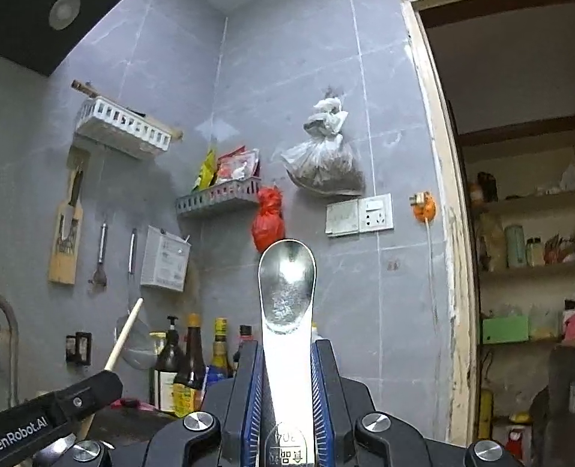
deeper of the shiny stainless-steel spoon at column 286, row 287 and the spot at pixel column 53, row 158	the spot at pixel column 53, row 158
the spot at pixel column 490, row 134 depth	188.9 cm
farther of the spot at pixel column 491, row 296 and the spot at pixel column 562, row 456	the spot at pixel column 491, row 296
